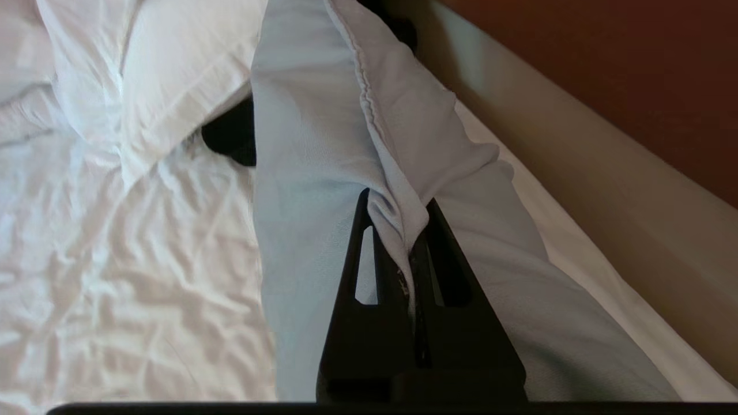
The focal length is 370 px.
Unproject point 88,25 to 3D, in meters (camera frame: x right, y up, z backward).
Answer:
(-0.406, 0.266, -0.526)

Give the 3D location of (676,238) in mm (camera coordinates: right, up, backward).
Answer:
(363, -34, -429)

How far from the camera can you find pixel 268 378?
461 millimetres

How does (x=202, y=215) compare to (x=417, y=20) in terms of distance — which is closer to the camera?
(x=202, y=215)

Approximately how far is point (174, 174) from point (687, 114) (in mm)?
721

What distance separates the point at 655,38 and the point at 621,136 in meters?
0.128

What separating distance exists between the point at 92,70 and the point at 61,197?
9.89 inches

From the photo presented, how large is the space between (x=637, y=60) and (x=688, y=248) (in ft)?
0.750

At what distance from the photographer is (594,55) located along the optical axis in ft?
1.299

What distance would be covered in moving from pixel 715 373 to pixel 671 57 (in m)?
0.369

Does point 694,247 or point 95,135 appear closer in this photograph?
point 694,247

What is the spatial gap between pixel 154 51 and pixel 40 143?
43.3 centimetres

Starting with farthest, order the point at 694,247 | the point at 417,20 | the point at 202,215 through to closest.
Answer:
1. the point at 417,20
2. the point at 202,215
3. the point at 694,247

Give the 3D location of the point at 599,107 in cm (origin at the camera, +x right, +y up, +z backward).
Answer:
(27.1, 12.0, -42.8)

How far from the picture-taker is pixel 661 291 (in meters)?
0.476

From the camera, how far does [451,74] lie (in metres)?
0.684

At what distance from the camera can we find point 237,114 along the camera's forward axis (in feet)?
2.055

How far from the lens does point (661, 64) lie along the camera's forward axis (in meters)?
0.337

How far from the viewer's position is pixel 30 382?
1.618 feet

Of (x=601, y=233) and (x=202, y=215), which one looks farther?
(x=202, y=215)

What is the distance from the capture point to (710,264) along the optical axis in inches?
16.07

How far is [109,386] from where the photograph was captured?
477 mm

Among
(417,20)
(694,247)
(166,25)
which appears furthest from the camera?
(417,20)
